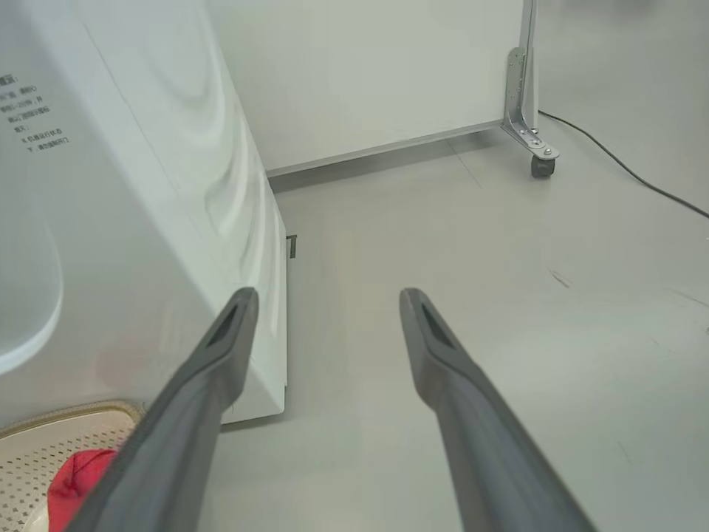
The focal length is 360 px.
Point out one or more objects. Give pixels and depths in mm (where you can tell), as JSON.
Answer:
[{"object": "caster wheel", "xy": [540, 166], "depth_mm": 753}, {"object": "black cable", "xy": [653, 188]}]

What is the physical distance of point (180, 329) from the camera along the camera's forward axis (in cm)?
31.2

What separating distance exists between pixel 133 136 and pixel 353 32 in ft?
1.937

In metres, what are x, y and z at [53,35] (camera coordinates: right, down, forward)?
(-0.155, -0.120, 0.166)

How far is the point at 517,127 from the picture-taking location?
82.9 centimetres

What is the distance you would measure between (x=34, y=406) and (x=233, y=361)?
0.451 m

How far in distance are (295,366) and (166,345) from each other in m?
0.232

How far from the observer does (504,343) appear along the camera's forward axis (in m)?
0.508

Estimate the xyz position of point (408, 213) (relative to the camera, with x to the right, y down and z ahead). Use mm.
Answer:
(107, -107, 764)

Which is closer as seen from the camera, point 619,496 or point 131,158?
point 131,158

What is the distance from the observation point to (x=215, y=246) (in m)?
0.331

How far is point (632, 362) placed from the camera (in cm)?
46.1

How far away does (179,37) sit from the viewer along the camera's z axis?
1.133 ft

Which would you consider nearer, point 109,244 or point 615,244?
point 109,244

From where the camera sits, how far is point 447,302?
0.576m

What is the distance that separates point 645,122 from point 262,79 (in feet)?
2.732

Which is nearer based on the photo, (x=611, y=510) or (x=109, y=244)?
(x=109, y=244)

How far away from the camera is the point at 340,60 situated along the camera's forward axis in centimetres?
71.0
